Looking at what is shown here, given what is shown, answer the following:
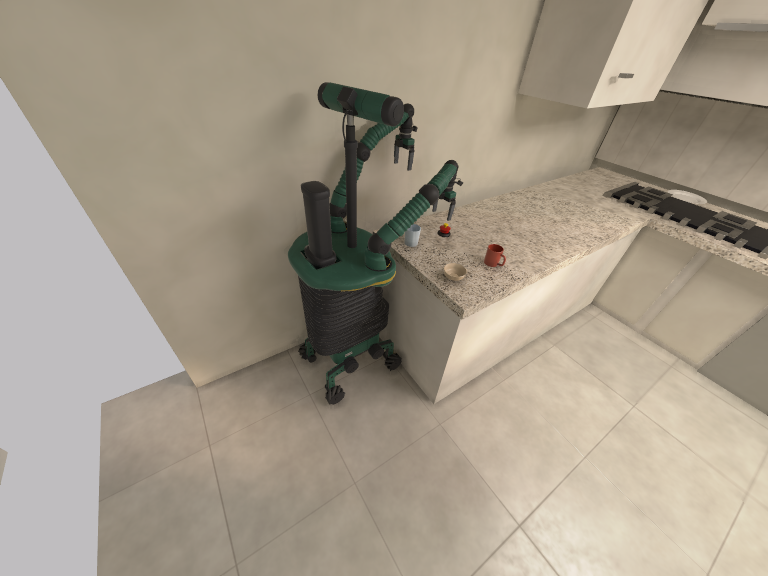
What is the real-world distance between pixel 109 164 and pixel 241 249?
1.977ft

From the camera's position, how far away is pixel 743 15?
1.682 m

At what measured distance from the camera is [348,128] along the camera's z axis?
3.970ft

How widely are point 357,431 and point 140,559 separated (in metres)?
1.090

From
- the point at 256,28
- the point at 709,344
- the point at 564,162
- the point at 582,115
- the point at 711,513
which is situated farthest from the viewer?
the point at 564,162

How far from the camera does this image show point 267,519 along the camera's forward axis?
1488mm

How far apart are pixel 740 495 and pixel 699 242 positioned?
57.71 inches

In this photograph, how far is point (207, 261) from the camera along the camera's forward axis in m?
1.548

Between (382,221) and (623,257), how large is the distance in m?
2.003

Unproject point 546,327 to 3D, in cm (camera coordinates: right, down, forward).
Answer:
(129.8, 31.6, 244.9)

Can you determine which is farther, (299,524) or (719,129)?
(719,129)

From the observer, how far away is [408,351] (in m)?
2.047

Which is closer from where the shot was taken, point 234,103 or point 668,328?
point 234,103

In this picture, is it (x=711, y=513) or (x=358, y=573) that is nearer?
(x=358, y=573)

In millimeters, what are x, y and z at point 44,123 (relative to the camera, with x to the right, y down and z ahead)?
(-1100, -533, 993)

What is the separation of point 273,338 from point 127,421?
91.9 centimetres

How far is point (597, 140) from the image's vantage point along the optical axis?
2.987m

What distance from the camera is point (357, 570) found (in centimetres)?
136.7

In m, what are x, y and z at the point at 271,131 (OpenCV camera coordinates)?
(-0.503, -0.700, 1.370)

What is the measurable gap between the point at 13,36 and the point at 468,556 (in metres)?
2.498

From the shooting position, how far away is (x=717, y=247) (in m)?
1.919

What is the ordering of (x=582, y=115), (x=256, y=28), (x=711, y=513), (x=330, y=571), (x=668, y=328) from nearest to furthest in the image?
1. (x=256, y=28)
2. (x=330, y=571)
3. (x=711, y=513)
4. (x=668, y=328)
5. (x=582, y=115)

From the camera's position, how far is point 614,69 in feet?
5.471
